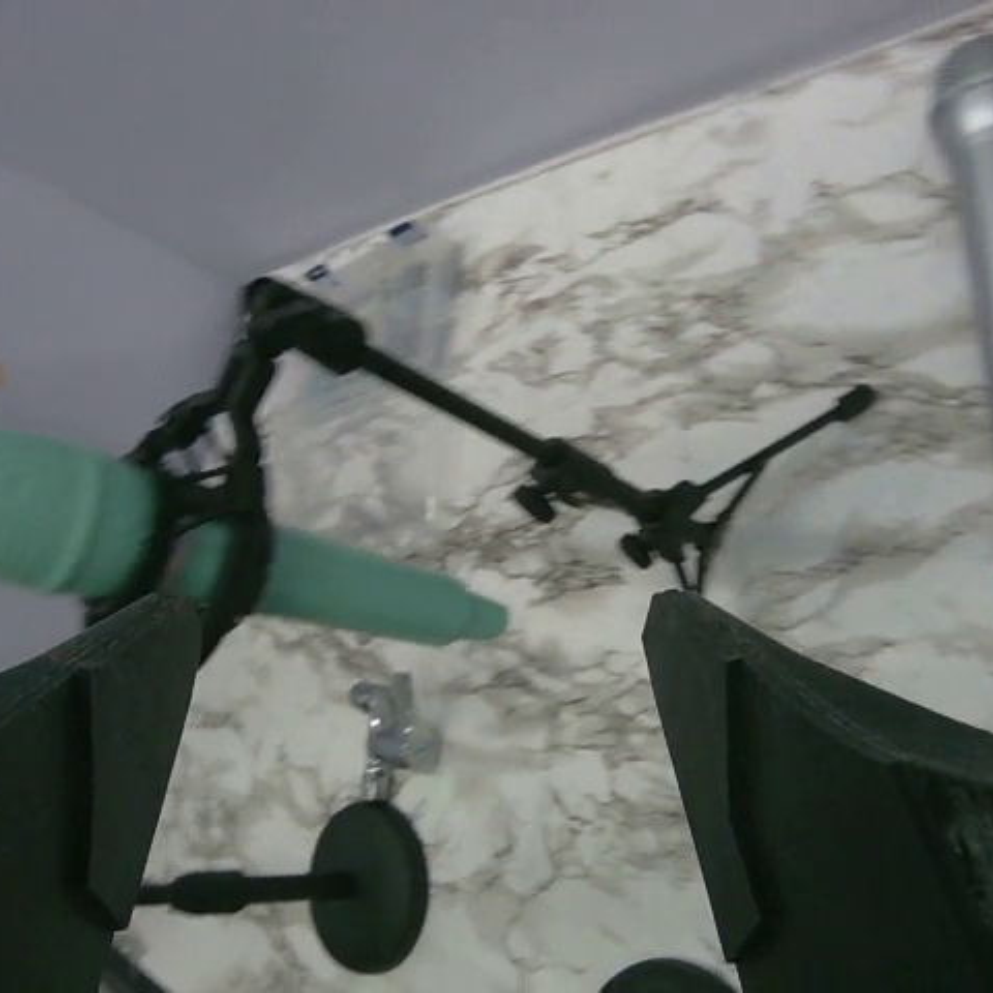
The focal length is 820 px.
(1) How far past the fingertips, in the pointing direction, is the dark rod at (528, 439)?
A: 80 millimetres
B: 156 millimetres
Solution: B
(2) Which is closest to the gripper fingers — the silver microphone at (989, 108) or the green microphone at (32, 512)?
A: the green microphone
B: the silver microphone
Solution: A
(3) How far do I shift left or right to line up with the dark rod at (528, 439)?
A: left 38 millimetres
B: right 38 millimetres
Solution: B
